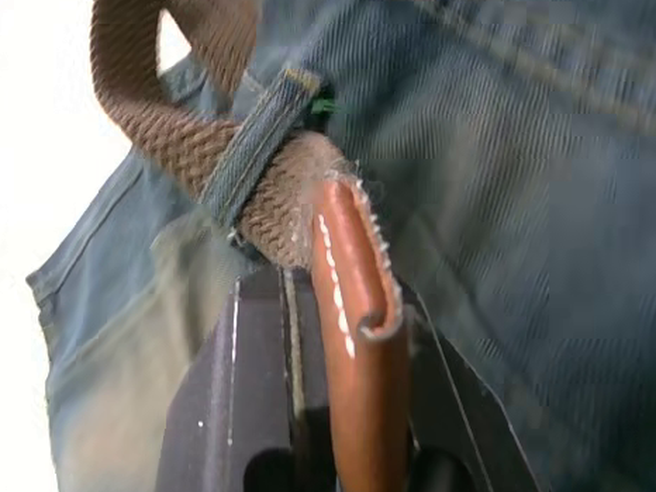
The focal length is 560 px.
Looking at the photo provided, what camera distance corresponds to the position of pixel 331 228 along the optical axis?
6.2cm

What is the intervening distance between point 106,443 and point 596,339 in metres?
0.231

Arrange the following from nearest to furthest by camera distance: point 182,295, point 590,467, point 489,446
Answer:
point 489,446 < point 590,467 < point 182,295

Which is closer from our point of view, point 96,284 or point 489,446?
point 489,446

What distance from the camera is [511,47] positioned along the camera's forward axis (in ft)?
0.408

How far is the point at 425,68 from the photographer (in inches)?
5.42

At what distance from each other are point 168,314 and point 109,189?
10.1 cm

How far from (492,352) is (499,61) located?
6.4 cm

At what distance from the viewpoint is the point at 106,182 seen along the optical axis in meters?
0.298

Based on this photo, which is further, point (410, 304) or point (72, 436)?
point (72, 436)

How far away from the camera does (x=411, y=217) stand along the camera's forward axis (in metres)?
0.138

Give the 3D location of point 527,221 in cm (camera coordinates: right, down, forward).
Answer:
(4.1, -0.5, 11.8)

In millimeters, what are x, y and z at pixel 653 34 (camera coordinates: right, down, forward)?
(58, -38, 105)

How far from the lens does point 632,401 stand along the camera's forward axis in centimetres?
10.2

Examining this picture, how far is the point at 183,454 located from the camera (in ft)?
0.191

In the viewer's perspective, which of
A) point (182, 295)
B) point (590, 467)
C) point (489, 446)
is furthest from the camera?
point (182, 295)

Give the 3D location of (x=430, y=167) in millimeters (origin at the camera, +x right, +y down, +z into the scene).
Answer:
(24, -19, 136)

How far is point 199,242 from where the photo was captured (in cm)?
22.1

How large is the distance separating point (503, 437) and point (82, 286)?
0.281 m

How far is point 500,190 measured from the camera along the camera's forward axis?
0.406 ft

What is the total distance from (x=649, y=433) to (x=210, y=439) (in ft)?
0.270

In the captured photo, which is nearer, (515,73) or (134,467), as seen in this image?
(515,73)
